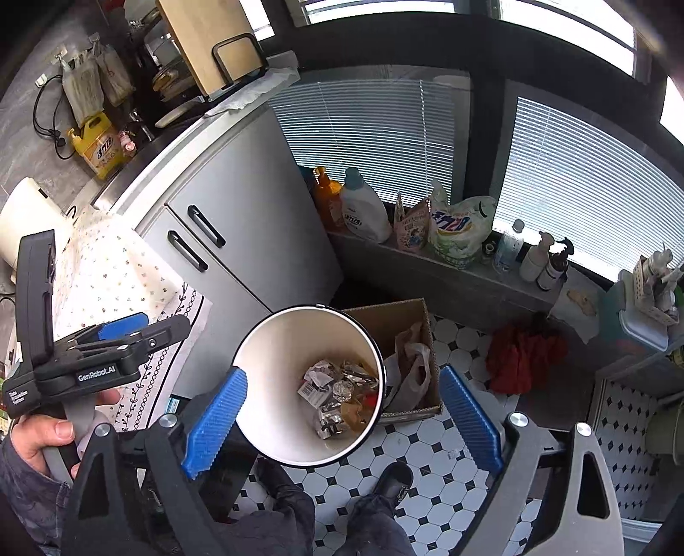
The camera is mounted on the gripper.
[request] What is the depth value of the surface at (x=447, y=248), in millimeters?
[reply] 673 millimeters
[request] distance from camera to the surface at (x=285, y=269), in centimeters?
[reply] 75.5 centimeters
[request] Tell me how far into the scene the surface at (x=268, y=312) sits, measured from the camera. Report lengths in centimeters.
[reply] 74.7 centimeters
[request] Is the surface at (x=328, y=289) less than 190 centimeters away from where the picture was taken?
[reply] yes
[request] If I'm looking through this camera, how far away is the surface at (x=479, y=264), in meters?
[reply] 0.709 meters
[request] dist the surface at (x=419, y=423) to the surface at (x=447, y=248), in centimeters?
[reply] 64.6 centimeters
